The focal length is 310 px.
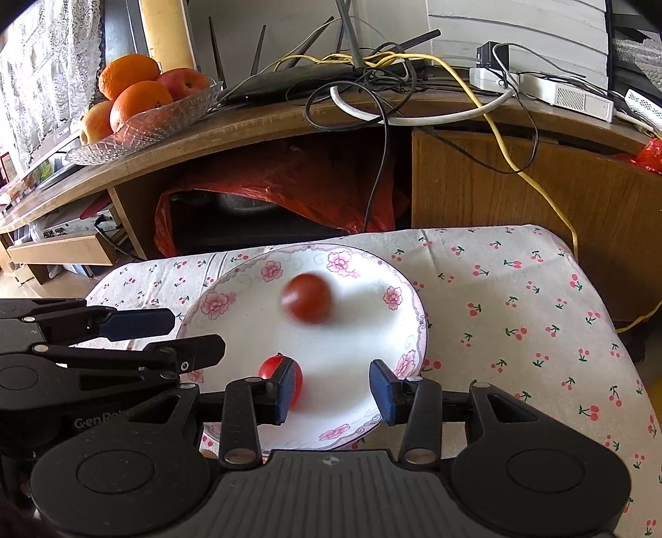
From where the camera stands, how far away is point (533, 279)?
23.4 centimetres

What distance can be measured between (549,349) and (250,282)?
0.833 ft

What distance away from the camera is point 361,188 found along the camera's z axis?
433 mm

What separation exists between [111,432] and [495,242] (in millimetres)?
313

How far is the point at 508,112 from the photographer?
0.709 feet

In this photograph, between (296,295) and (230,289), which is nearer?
(296,295)

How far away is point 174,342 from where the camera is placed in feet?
0.464

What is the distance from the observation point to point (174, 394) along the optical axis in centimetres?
7.9

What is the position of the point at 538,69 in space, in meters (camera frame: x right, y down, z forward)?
(0.350, -0.380, 0.329)

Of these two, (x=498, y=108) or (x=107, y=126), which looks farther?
(x=107, y=126)

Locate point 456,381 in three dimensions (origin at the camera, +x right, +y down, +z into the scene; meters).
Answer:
(0.083, 0.061, 0.191)

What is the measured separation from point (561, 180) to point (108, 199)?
0.630 meters

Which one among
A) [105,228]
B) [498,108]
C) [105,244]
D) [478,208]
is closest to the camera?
[498,108]

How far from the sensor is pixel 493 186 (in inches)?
10.52

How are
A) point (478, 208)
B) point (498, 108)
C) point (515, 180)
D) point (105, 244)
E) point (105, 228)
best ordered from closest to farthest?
1. point (498, 108)
2. point (515, 180)
3. point (478, 208)
4. point (105, 244)
5. point (105, 228)

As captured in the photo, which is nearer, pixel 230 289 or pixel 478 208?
pixel 230 289

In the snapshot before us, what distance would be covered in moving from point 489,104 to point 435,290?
7.07 inches

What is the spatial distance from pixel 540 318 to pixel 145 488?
0.867ft

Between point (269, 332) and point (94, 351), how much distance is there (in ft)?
0.491

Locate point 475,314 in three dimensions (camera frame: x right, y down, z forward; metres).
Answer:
(0.114, 0.018, 0.226)

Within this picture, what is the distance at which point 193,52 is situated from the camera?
1.213ft

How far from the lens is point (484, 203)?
282 mm

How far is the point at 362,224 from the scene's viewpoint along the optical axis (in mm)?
377
